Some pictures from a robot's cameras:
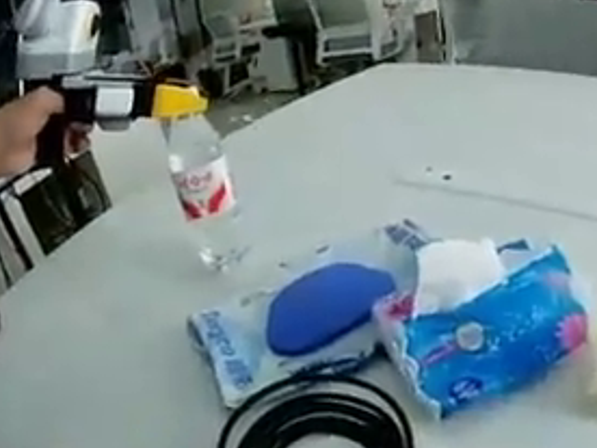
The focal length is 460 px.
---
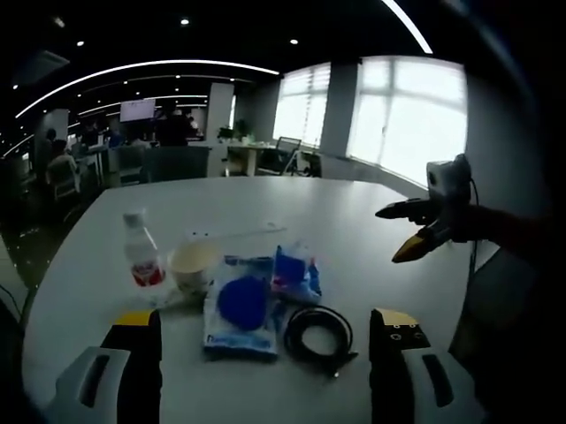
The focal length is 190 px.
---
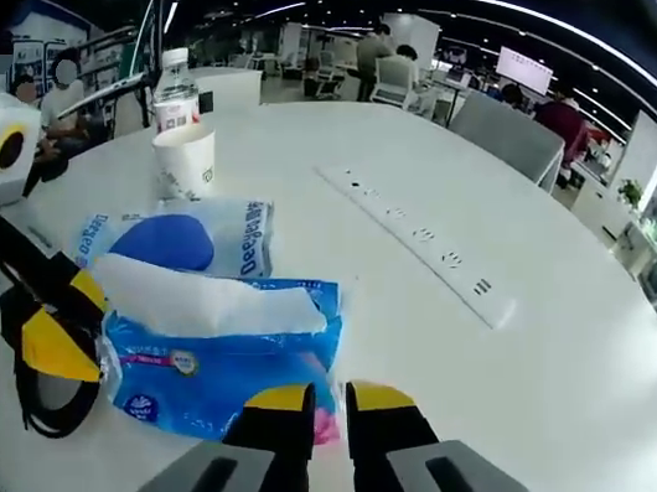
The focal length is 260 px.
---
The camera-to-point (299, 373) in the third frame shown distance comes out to 5 in.
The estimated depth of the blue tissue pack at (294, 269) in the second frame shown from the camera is 14 in.
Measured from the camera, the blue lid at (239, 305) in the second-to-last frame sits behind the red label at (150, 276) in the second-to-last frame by 3 in.
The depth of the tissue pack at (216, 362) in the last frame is 5 in.
